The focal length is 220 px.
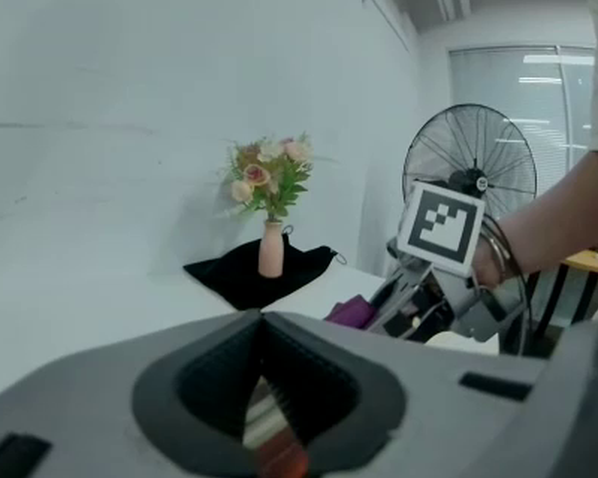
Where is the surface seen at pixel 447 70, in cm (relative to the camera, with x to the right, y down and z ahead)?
(154.6, -156.9, 168.1)

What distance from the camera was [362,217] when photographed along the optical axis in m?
1.18

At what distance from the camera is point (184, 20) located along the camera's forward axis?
1.029ft

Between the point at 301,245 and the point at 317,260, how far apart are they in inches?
8.96

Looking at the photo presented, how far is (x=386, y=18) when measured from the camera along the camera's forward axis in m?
1.06

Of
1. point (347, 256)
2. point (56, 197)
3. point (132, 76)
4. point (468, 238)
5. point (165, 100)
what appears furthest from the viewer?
point (347, 256)

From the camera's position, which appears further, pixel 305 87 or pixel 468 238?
pixel 305 87

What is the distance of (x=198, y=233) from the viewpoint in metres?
0.51

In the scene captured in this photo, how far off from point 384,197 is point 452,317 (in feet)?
4.26

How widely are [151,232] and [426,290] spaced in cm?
48.4

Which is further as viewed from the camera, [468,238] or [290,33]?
[290,33]

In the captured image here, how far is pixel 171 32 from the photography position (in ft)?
1.00

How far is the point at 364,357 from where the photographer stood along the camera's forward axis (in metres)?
0.07

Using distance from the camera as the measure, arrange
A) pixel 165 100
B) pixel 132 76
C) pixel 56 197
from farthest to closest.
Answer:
pixel 165 100
pixel 132 76
pixel 56 197

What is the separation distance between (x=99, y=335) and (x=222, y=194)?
39.3 centimetres

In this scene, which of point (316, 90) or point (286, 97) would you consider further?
point (316, 90)

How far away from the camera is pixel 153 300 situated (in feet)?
1.18

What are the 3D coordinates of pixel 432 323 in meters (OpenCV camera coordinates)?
(0.132, 0.086, 0.210)

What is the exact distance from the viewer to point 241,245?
585mm

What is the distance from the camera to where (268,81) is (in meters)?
0.53

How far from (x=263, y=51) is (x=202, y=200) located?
45.9 centimetres

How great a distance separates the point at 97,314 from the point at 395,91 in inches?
70.39

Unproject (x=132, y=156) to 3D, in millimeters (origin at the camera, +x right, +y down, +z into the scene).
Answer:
(-322, -153, 344)
